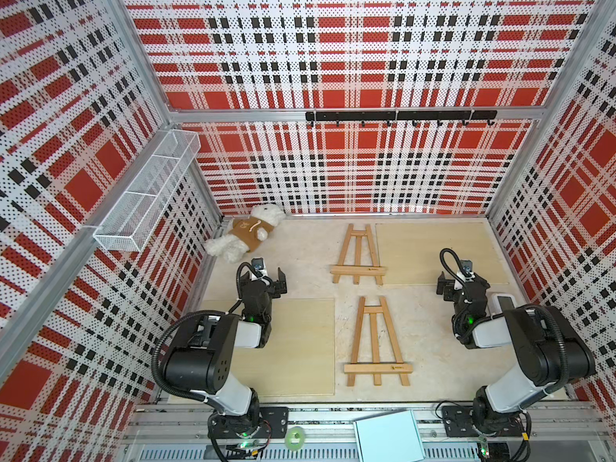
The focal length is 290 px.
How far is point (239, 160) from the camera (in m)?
1.071
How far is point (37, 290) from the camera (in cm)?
52.3
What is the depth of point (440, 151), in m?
1.055
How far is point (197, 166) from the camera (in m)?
1.063
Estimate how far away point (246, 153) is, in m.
1.043
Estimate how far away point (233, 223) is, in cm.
115.0
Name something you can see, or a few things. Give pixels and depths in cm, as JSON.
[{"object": "green tape roll", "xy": [298, 430], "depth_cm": 74.1}, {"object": "black hook rail", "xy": [414, 115], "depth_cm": 90.1}]
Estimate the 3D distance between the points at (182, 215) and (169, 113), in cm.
33.4
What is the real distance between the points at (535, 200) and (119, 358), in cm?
133.7
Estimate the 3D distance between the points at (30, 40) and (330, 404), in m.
1.002
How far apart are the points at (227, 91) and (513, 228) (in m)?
1.126
